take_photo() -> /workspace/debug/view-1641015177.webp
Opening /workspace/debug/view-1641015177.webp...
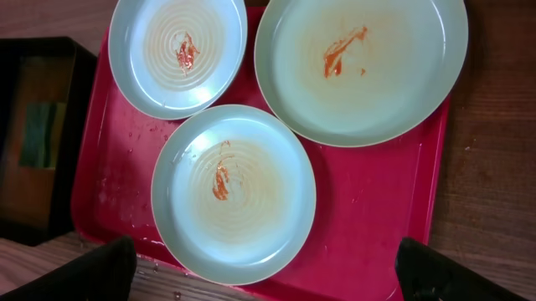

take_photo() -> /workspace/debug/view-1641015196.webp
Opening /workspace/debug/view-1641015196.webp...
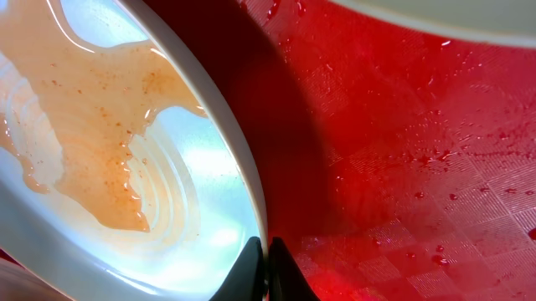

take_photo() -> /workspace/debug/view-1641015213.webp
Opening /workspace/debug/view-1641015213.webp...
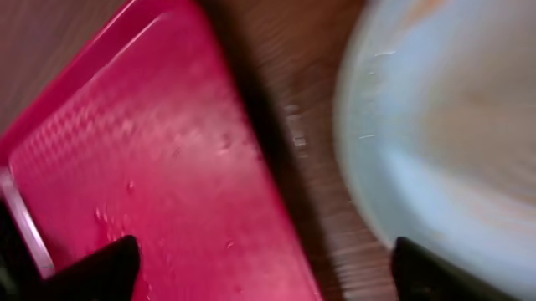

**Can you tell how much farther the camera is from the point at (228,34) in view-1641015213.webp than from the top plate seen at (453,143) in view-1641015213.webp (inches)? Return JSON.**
{"value_in": 1.7}

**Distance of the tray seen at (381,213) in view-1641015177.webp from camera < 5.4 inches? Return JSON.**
{"value": false}

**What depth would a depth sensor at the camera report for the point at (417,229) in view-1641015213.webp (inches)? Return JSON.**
{"value_in": 6.0}

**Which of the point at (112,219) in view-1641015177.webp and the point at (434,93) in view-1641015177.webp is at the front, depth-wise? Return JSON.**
{"value": "point at (434,93) in view-1641015177.webp"}

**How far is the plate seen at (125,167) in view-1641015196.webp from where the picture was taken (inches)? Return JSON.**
{"value_in": 4.2}

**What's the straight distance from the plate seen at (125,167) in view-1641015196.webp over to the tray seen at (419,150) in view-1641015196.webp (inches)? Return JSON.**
{"value_in": 4.0}

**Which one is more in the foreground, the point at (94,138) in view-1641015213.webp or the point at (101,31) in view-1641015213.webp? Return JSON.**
{"value": "point at (101,31) in view-1641015213.webp"}

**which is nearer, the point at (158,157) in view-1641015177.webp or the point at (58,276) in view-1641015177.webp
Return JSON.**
{"value": "point at (58,276) in view-1641015177.webp"}

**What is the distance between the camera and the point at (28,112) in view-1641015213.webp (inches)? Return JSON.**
{"value_in": 11.6}

